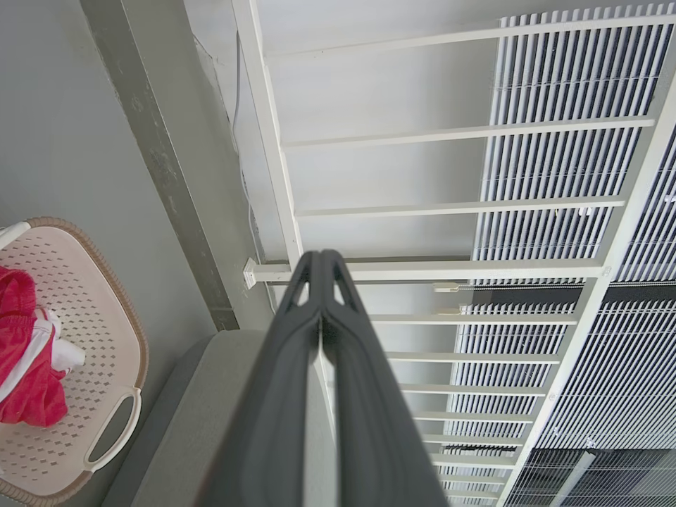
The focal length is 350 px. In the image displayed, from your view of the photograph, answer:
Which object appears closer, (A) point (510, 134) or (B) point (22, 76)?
(B) point (22, 76)

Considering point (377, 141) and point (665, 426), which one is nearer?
point (377, 141)

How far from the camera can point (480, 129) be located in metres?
0.732

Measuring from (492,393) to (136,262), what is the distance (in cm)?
119.2

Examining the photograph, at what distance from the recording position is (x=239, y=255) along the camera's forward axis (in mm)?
995

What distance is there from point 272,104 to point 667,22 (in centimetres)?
73.9

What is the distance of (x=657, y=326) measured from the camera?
43.05 inches

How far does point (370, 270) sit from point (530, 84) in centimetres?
57.8

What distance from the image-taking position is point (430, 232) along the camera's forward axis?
107.8 centimetres

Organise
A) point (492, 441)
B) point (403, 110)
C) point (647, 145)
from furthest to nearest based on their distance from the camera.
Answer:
point (492, 441), point (403, 110), point (647, 145)

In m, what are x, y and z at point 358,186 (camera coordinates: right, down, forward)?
(0.058, -0.199, 1.017)

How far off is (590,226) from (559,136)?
0.284m

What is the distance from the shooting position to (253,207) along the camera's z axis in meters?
1.130

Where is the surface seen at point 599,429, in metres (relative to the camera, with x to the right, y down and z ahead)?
(1.019, 0.686, 1.400)

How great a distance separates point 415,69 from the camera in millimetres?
879

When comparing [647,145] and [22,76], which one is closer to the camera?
[22,76]

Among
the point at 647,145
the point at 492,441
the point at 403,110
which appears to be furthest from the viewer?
the point at 492,441

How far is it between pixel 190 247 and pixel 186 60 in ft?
1.408

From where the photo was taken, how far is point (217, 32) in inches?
31.26

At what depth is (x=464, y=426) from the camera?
1.360 m

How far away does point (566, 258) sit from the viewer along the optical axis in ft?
3.165

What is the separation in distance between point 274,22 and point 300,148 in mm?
342

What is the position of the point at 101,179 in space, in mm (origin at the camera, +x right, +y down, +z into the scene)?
(-420, -132, 566)
